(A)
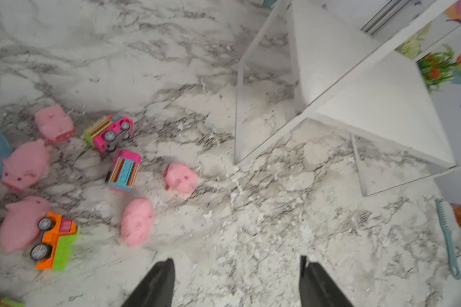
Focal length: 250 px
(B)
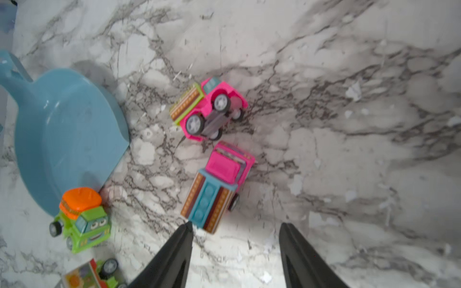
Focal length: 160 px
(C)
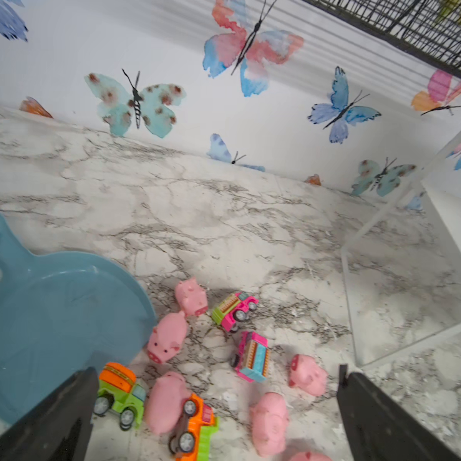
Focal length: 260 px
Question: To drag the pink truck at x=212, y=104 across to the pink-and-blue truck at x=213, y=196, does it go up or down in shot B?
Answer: down

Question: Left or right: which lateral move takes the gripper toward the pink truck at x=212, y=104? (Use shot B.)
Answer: left

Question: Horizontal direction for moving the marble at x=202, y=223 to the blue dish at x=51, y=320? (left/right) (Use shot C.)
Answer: left

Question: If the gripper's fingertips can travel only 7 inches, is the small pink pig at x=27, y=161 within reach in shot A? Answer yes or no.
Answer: no

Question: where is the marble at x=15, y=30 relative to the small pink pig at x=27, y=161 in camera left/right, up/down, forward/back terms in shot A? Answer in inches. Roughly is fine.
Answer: left by 3 inches, up by 6 inches, forward by 3 inches

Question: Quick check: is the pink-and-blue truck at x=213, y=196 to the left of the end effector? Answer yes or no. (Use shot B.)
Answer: yes

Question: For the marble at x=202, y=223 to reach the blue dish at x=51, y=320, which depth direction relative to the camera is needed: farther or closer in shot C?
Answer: closer

